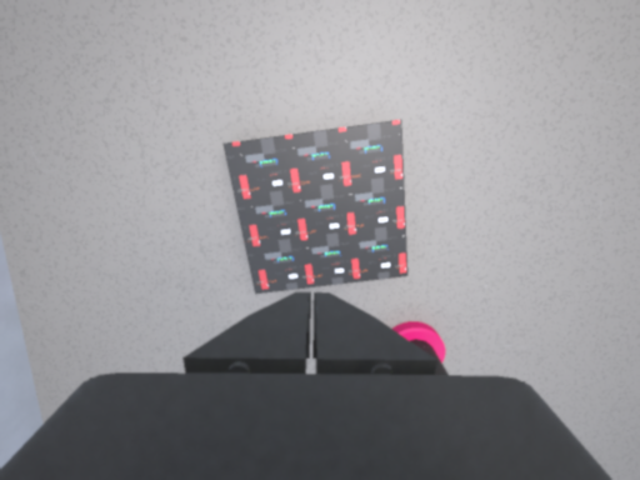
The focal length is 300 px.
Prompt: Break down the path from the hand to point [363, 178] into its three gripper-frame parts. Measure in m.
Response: Approximately 0.056 m right, 0.021 m up and 0.236 m forward.

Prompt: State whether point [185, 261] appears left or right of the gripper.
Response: Easy: left.

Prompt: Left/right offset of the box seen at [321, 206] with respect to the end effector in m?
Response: 0.009 m right.

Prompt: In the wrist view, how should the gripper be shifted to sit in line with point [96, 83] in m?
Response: Jog 0.244 m left and 0.123 m up.

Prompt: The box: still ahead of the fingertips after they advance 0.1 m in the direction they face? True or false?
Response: True.

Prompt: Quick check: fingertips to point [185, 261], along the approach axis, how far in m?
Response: Approximately 0.262 m.

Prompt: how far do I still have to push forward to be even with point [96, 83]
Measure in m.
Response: I'd say 0.269 m.

